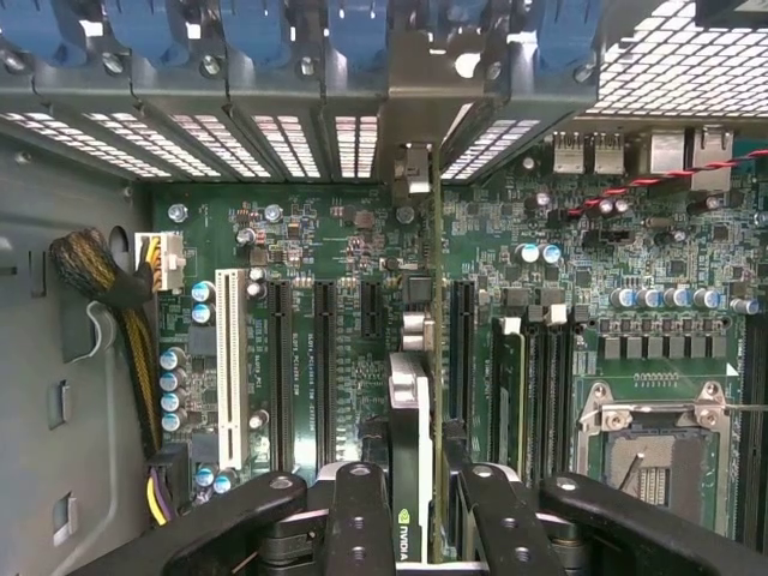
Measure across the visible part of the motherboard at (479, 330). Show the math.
Physical size: about 27.6 cm
Edges: (158, 311), (746, 347)
Size in pixels = sqrt((746 - 158)^2 + (347 - 311)^2) = 589 px
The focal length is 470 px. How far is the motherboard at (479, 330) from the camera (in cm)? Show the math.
Distance = focal length * physical size / size in pixels = 470 * 27.6 / 589 = 22.0 cm
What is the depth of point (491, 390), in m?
0.217
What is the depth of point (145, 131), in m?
0.129
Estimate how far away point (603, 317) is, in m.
0.220
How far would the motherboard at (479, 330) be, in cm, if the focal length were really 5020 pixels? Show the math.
Distance = focal length * physical size / size in pixels = 5020 * 27.6 / 589 = 235.2 cm
